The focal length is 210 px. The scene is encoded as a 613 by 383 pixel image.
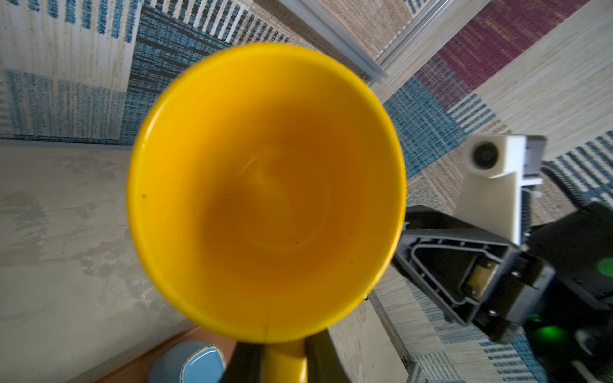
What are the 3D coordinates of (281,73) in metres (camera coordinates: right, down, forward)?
(-0.004, -0.034, 0.071)

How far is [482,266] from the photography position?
0.153 m

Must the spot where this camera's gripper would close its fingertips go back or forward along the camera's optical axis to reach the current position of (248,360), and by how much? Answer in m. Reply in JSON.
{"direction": "back", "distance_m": 0.034}

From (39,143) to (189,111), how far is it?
0.472 m

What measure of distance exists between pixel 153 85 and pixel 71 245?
272 mm

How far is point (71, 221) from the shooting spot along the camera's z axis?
32.0cm

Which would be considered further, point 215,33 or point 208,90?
point 215,33

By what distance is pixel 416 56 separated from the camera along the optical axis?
57.8 cm

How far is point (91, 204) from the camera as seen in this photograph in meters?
0.346

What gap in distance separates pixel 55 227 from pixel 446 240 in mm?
474

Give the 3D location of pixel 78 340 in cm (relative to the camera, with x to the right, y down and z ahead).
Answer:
(-26.7, 18.1, 26.5)

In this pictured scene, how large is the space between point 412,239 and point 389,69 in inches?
24.45

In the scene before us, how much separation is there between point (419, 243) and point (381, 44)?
60.0 cm

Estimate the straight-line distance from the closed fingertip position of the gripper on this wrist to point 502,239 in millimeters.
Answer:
159

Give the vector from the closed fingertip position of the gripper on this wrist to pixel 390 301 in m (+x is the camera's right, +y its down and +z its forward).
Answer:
(0.301, 0.287, 0.571)

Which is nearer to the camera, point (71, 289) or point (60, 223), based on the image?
point (71, 289)

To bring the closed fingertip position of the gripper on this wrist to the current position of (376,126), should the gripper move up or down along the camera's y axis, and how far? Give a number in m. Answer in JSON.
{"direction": "up", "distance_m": 0.068}

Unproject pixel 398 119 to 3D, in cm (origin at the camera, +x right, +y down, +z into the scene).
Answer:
(30.1, -17.6, 61.8)

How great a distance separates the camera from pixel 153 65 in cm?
36.6

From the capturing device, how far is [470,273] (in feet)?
0.522

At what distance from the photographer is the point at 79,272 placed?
29.7cm

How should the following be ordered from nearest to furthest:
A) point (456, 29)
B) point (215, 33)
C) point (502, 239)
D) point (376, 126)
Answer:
point (376, 126), point (502, 239), point (215, 33), point (456, 29)

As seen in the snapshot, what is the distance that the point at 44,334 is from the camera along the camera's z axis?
0.827 feet

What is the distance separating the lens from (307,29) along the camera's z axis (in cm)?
44.6

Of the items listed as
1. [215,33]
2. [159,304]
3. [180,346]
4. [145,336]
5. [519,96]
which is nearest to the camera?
[180,346]

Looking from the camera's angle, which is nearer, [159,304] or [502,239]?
[502,239]

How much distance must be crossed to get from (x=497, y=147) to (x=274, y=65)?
194 millimetres
